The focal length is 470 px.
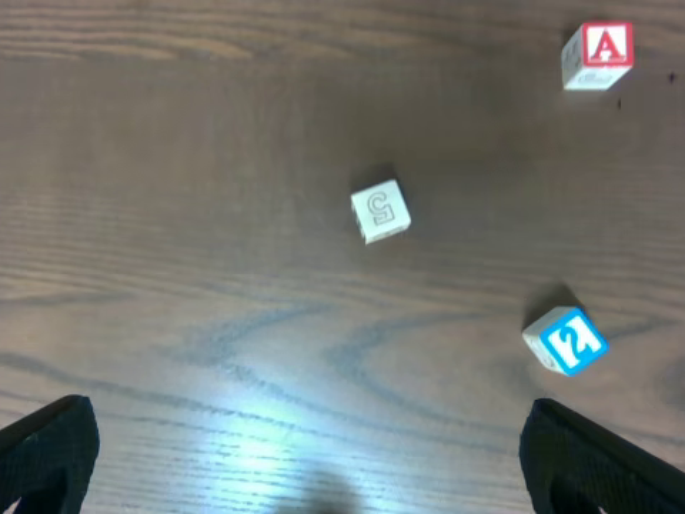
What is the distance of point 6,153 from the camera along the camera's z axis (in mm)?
337

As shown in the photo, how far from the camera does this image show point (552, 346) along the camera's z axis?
0.283 metres

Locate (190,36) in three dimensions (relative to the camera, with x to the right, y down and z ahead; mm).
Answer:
(-115, -167, 341)

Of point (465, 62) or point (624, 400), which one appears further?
point (465, 62)

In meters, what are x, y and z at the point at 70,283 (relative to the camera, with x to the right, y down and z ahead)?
(-0.201, 0.019, 0.325)

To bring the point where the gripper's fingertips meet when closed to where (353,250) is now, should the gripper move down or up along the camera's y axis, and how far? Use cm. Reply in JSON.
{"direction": "up", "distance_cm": 3.8}

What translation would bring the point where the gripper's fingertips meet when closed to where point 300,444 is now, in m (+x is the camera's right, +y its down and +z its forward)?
(-0.020, 0.092, 0.215)

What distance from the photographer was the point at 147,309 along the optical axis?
322 millimetres

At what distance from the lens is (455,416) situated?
30.9 cm

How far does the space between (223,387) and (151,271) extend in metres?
0.097

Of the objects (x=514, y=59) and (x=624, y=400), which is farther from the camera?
(x=514, y=59)

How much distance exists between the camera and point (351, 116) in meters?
0.331

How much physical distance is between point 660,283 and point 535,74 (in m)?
0.160

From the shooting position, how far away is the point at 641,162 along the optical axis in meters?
0.322

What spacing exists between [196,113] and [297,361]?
19.5 cm

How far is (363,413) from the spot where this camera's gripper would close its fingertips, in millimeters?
228

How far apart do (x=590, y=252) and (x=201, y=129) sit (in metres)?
0.281

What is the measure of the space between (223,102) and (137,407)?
0.749ft

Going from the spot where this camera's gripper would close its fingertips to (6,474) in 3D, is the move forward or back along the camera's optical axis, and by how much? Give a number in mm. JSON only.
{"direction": "back", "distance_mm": 30}

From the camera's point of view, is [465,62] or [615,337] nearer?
[615,337]

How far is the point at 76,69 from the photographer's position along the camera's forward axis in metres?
0.342

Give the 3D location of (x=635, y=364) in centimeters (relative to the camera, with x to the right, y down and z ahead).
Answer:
(18.6, 6.9, 31.0)

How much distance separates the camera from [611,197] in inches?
12.61

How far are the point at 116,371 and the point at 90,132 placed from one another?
0.593 ft

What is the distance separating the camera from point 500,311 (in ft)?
1.034
